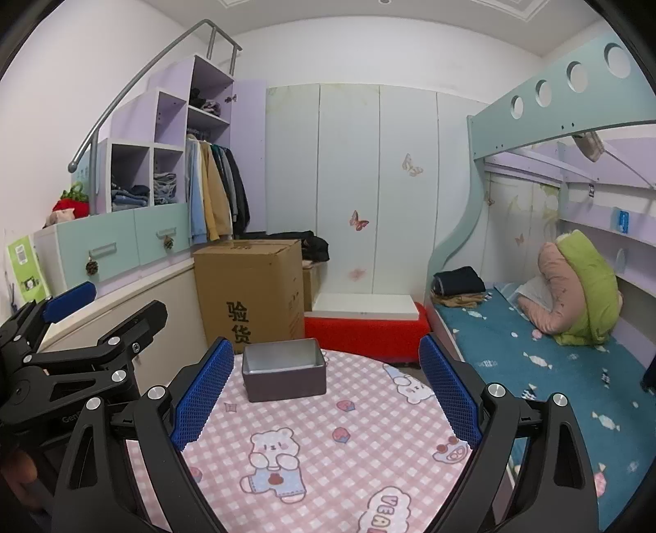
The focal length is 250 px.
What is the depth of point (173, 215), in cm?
104.3
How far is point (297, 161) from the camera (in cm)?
157.1
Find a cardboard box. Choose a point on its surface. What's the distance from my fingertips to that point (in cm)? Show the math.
Where the fingertips would meet: pixel (325, 343), depth ≈ 12.9 cm
Cardboard box: pixel (313, 274), depth ≈ 151.2 cm
Ahead = object depth − fingertip depth = 151.2 − 12.9 = 138.3 cm
Right of the fingertips ≈ -6.2 cm
Down from the fingertips ≈ -2.8 cm
Straight-line distance = √(ahead² + right² + down²) = √(138.3² + (-6.2)² + (-2.8)²) = 138.5 cm
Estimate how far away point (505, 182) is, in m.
1.36
